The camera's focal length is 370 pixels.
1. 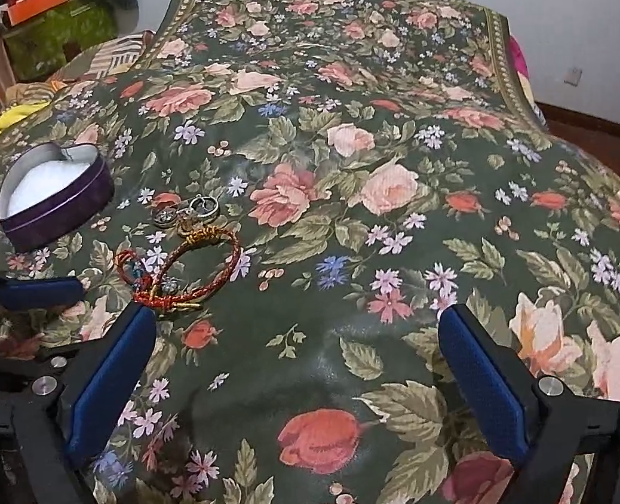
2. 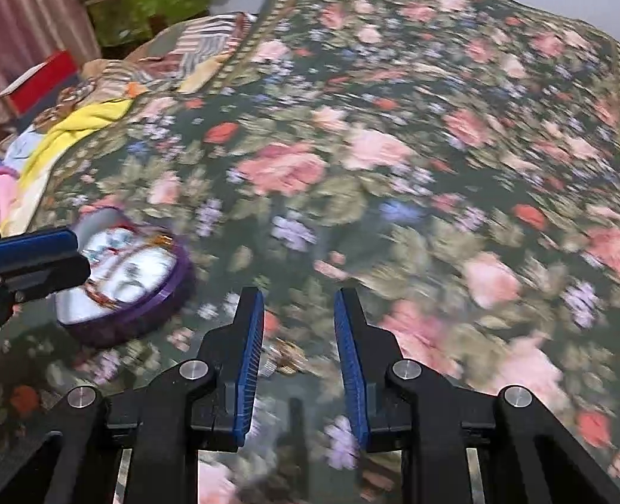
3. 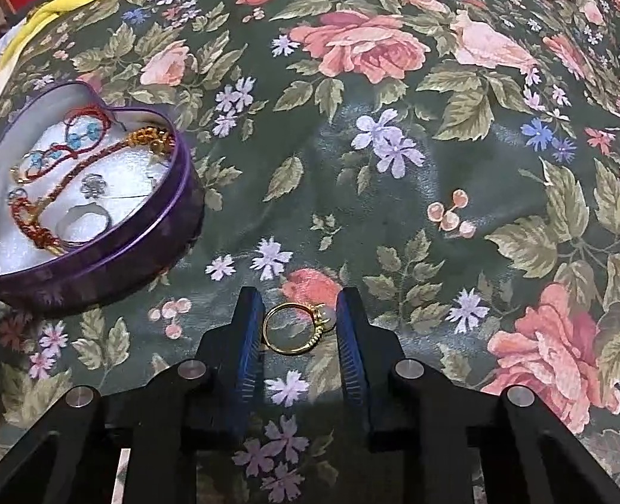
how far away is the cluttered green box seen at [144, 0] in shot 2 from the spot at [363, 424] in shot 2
~167.3cm
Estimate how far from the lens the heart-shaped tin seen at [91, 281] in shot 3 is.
~11.1cm
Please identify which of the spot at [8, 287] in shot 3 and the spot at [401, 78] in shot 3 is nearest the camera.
the spot at [8, 287] in shot 3
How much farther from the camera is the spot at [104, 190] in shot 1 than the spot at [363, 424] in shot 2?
17.9cm
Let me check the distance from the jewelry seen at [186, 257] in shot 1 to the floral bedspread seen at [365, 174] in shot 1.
~12.6cm
